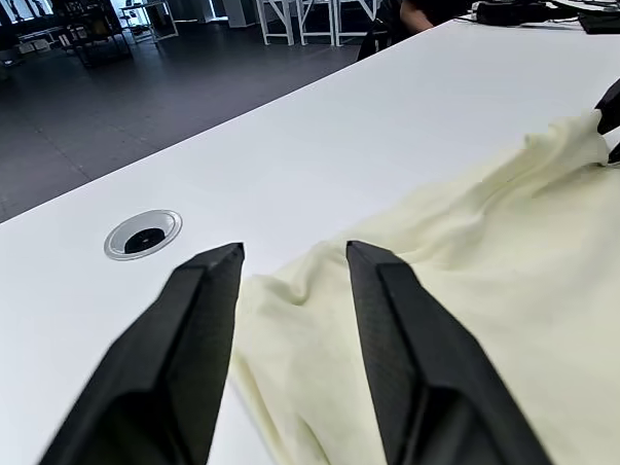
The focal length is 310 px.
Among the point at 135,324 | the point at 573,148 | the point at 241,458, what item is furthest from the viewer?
the point at 573,148

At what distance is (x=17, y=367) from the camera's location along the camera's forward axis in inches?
7.19

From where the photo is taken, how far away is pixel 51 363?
181 mm

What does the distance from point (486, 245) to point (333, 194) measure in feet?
0.434

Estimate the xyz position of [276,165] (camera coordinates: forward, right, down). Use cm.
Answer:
(34.5, -3.7, -7.4)

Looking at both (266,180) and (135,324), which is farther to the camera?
(266,180)

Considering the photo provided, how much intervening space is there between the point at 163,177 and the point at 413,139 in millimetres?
283

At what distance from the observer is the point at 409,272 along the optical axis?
2.83 inches

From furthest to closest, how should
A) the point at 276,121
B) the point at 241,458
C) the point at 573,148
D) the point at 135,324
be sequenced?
the point at 276,121 > the point at 573,148 > the point at 241,458 > the point at 135,324

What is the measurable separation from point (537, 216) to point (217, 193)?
10.63 inches

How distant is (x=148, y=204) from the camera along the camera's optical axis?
1.033 feet

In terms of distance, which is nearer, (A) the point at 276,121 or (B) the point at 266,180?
(B) the point at 266,180

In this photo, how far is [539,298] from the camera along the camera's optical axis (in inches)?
6.34

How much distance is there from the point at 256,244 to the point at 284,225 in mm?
29

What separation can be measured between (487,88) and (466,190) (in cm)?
27.3

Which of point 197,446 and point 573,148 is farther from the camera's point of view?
point 573,148

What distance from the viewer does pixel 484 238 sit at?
204 millimetres

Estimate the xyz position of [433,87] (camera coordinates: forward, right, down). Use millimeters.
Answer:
(459, 179, -209)

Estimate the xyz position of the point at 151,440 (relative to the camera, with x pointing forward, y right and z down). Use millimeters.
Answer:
(54, -28, 37)

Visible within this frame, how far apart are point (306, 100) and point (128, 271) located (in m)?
0.374

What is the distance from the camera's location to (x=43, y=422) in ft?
0.505

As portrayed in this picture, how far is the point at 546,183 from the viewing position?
0.775 feet

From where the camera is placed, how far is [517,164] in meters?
0.238
